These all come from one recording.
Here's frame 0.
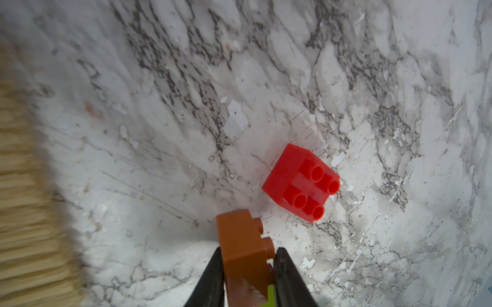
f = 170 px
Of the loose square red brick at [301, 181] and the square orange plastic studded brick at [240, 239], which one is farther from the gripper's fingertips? The loose square red brick.
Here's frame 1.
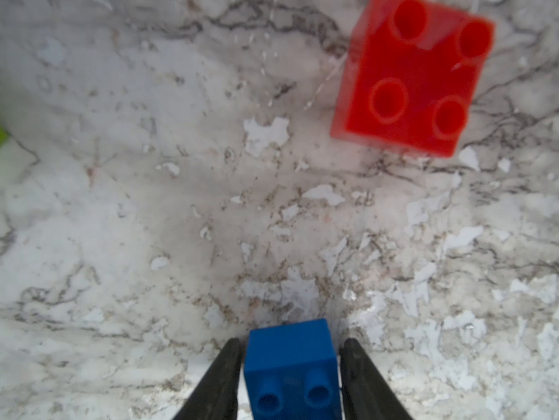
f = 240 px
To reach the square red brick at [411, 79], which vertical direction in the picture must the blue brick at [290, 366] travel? Up.
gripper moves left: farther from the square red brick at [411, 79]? Yes.
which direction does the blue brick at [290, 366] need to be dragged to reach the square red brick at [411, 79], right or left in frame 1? Right.
